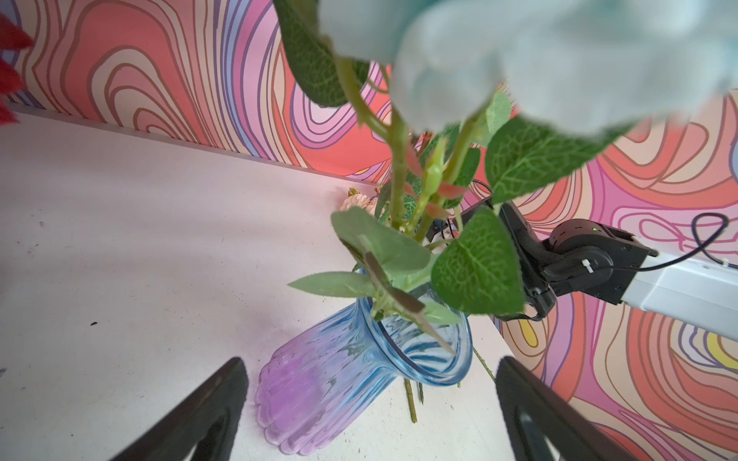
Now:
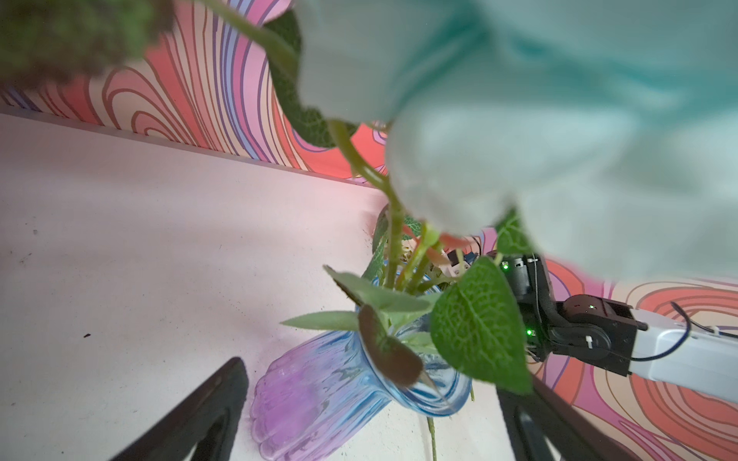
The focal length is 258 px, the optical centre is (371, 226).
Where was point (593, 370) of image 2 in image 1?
[593, 361]
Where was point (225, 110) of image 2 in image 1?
[225, 107]
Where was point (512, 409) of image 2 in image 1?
on the gripper
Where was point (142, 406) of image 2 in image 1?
[149, 392]
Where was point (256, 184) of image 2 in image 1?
[257, 180]
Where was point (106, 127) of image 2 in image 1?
[109, 124]
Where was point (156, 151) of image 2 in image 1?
[158, 147]
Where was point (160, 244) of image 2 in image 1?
[163, 237]
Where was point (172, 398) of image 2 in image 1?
[177, 385]
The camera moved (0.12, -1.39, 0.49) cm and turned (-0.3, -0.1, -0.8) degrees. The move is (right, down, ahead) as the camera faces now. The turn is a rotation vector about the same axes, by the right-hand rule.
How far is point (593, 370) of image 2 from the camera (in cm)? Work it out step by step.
Same point in image 1: (593, 361)
Lens distortion: small, but non-square pixels can throw off triangulation
Estimated depth ≈ 57.7 cm
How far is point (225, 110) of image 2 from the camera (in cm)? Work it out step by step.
Same point in image 1: (225, 107)
Lens distortion: small, but non-square pixels can throw off triangulation
Estimated depth ≈ 45.6 cm
